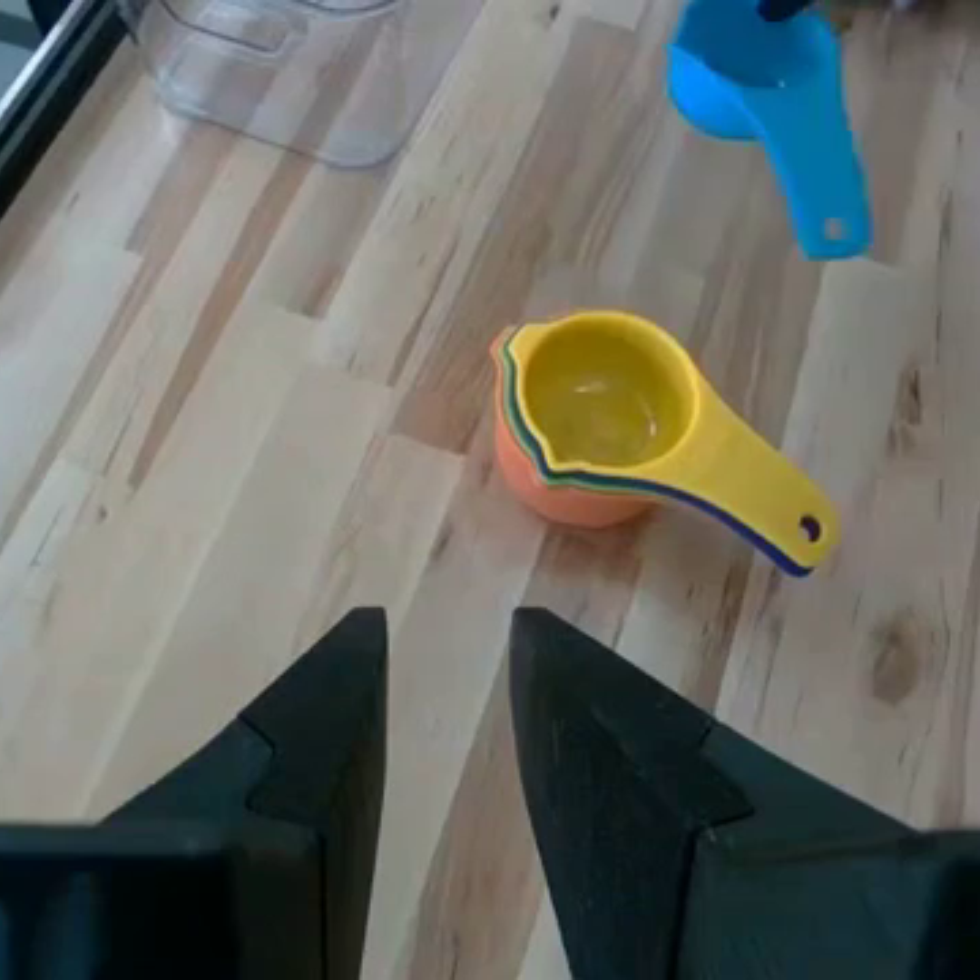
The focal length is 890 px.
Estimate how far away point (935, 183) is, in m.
0.462
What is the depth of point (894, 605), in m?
0.376
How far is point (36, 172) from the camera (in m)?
0.480
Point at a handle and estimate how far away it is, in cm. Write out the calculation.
Position in the image: (720, 472)
Endpoints: (684, 440), (822, 559)
Size in the image = sqrt((822 - 684)**2 + (559 - 440)**2) = 182 px
Physical size ~ 6.9 cm
Distance = focal length * physical size / size in the image = 890 * 6.9 / 182 = 33.7 cm
